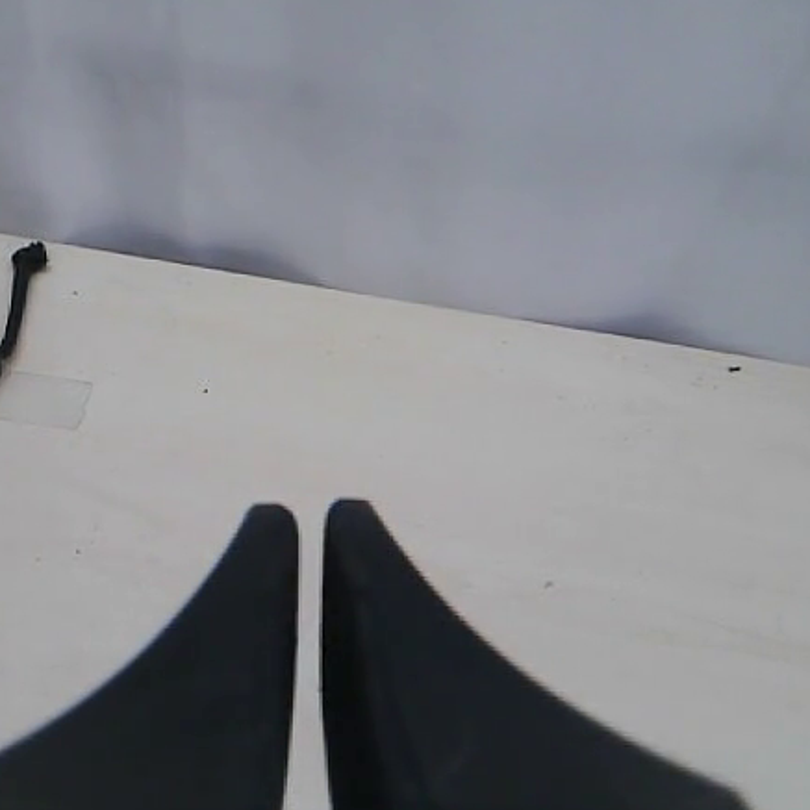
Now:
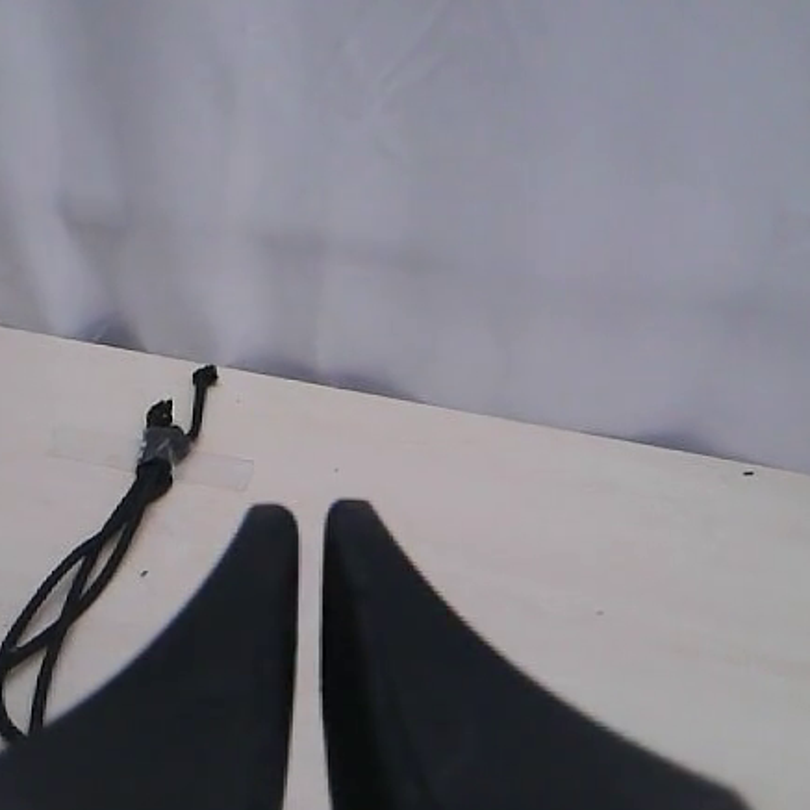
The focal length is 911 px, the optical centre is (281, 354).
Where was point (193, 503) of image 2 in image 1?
[0, 450]
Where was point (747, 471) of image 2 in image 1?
[733, 366]
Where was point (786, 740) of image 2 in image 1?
[792, 762]
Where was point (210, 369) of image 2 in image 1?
[36, 249]
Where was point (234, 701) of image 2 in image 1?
on the gripper
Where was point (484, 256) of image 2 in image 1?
[401, 88]
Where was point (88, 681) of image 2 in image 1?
out of view
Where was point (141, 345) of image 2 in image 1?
out of view
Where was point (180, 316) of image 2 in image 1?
out of view
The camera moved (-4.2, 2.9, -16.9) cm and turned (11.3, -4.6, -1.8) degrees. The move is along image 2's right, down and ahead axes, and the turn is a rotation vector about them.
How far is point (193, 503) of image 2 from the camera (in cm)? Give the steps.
Same point in image 1: (0, 450)
Lens distortion: small
With the camera's turn undone = (0, 450) rotated by (-11.3, 4.6, 1.8) degrees = (63, 626)
Shift in x = 63 − 193 = -130 px
Pixels from centre = 63 − 281 = -218 px
Depth = (focal length × move right − pixels from centre × move ahead) / shift = (911 × (-4.2) − (-218) × (-16.9)) / (-130) = (-3826.2 − 3684.2) / (-130) = -7510.4 / (-130) = 57.8 cm
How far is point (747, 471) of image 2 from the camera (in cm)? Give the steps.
Same point in image 1: (733, 366)
Lens distortion: small
With the camera's turn undone = (733, 366) rotated by (-11.3, 4.6, 1.8) degrees = (837, 570)
Shift in y = 570 − 471 = 99 px
Pixels from centre = 570 − 354 = 216 px
Depth = (focal length × move down − pixels from centre × move ahead) / shift = (911 × 2.9 − 216 × (-16.9)) / 99 = (2641.9 − (-3650.4)) / 99 = 6292.3 / 99 = 63.6 cm
